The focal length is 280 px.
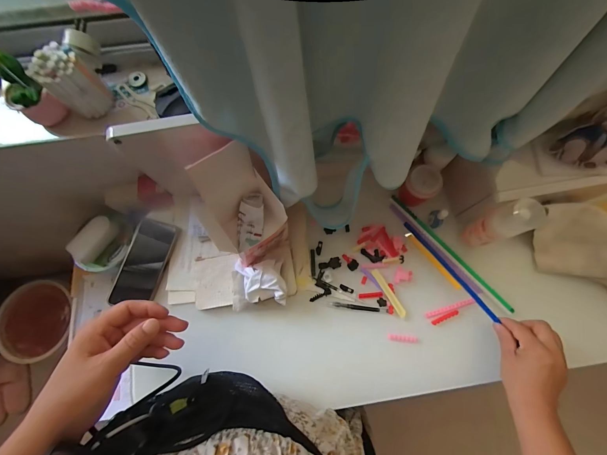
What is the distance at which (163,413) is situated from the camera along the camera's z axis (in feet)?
1.098

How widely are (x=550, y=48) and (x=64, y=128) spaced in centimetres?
58.2

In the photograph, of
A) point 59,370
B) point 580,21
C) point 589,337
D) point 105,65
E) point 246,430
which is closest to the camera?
point 580,21

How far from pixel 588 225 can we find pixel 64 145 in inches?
32.96

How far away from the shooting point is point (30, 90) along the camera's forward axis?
35.3 cm

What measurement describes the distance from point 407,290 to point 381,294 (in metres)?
0.047

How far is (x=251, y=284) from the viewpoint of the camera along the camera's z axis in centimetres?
45.3

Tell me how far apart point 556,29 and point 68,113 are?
55.7 cm

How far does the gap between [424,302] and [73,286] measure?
789 millimetres

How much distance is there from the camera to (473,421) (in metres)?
0.546

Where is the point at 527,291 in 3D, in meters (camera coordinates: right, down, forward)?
(0.391, 0.112, 0.490)

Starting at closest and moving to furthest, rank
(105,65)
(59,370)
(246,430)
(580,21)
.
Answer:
(580,21) → (59,370) → (246,430) → (105,65)

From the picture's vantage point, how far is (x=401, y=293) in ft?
1.623

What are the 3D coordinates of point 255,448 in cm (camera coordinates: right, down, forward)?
(-4.6, 21.4, 27.1)

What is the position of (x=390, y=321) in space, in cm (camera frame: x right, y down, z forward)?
(15.0, 16.1, 48.1)

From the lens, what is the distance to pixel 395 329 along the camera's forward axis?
47.7 cm

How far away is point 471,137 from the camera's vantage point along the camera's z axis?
1.108 ft

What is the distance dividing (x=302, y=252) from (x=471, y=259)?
30.7cm

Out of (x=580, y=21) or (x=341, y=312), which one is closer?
(x=580, y=21)

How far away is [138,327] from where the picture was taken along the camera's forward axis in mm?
281

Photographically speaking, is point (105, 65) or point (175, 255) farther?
point (175, 255)

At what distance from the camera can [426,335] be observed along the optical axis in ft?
1.549

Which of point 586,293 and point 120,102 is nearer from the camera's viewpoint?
point 120,102
